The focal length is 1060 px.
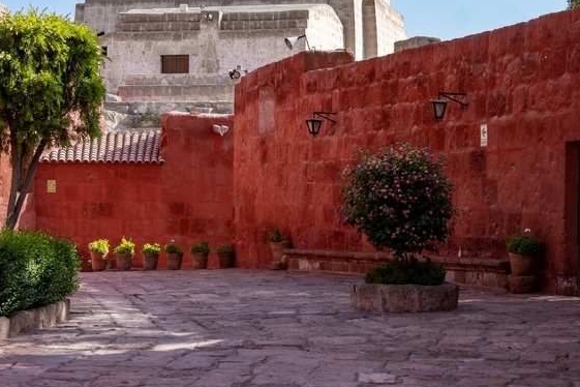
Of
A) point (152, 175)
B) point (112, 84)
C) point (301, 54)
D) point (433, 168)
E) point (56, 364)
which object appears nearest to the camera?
point (56, 364)

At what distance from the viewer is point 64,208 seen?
20.5 m

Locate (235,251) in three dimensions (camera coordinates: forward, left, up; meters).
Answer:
(19.65, 1.00, -1.07)

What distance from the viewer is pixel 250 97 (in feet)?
63.8

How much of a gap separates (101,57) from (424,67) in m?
4.33

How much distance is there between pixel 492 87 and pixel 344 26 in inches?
1124

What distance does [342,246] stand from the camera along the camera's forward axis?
1611 cm

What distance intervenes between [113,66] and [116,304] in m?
27.0

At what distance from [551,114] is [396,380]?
238 inches

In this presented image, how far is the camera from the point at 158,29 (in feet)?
124

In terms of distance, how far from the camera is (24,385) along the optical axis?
6490 millimetres

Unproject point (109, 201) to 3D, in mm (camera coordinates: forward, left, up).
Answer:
(20610, 3445, -142)

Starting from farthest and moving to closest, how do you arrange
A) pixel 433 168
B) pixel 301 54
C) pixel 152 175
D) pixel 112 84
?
pixel 112 84 → pixel 152 175 → pixel 301 54 → pixel 433 168

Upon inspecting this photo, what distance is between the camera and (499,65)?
12675mm

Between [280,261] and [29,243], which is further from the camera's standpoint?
[280,261]

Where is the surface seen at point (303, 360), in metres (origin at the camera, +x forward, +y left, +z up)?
(7.35, -0.09, -1.14)

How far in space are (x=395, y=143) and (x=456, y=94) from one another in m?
1.51

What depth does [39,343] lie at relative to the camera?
328 inches

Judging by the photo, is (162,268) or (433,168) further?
(162,268)

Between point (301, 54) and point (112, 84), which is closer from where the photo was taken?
point (301, 54)

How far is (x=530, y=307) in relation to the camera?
34.0ft

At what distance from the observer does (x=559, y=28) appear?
1161cm

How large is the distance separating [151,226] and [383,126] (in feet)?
23.2
